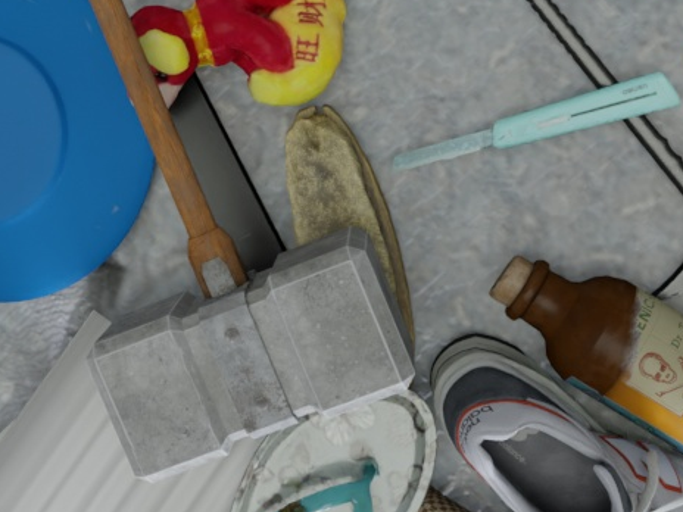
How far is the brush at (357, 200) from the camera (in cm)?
80.4
